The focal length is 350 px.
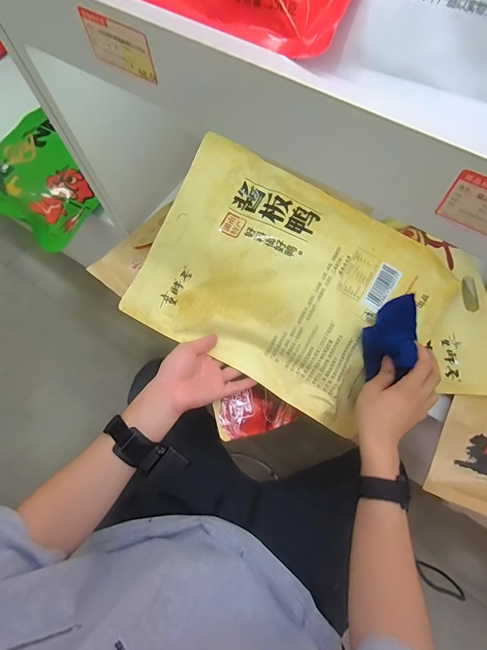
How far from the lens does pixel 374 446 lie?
42.5cm

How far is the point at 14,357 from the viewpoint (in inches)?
50.63

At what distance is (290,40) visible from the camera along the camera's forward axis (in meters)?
0.230

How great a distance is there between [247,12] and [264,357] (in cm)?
38.0

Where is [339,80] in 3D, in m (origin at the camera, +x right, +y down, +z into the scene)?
(0.064, -0.163, 0.231)

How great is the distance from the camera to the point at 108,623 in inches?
9.67

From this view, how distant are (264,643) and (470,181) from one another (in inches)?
16.65

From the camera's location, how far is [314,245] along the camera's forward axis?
1.675 feet

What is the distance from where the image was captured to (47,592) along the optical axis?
30.2 cm

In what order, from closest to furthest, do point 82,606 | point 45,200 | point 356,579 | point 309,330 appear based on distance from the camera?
point 82,606
point 356,579
point 309,330
point 45,200

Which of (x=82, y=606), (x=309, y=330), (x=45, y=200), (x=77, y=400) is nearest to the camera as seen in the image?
(x=82, y=606)

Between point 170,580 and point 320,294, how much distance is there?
1.240 feet

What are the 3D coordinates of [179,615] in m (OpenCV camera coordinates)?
(-0.055, 0.253, 0.302)

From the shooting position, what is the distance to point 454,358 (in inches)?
20.96

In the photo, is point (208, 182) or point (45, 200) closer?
point (208, 182)

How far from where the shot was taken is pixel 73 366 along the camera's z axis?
1.272 m

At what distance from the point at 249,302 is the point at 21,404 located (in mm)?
1087

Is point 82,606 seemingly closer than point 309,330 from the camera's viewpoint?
Yes

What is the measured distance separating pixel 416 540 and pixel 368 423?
91.0 cm

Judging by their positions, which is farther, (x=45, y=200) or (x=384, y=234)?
(x=45, y=200)

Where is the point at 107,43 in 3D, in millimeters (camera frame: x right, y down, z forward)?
(-115, -237, 291)

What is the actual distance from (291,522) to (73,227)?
661mm

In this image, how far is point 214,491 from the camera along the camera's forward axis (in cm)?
54.9
